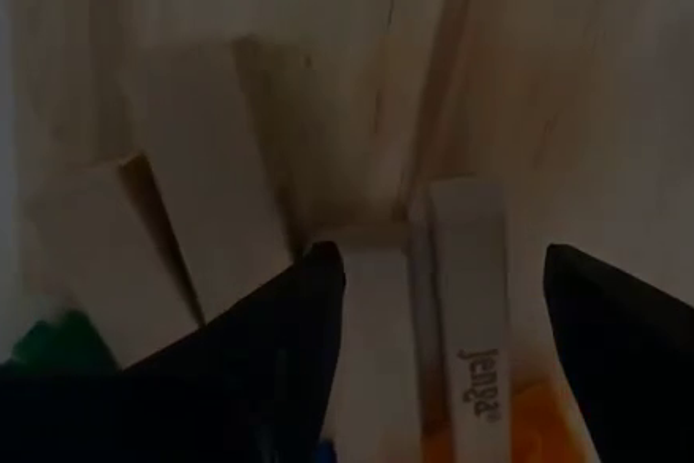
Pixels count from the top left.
1. How far is the plain tan wooden block at (195, 135) displaced sideways from the gripper fingers, in centimeters? Digits only. Positive means left.
5.6
2. Vertically, in the gripper's view, how far is the plain tan wooden block at (195, 135) from the jaws' center line, in centimeters? Digits only. Use signs: + is up.
2.7
3. What's the approach-axis offset to the plain tan wooden block at (195, 135) from the fingertips, in centimeters? Digits only.
1.3
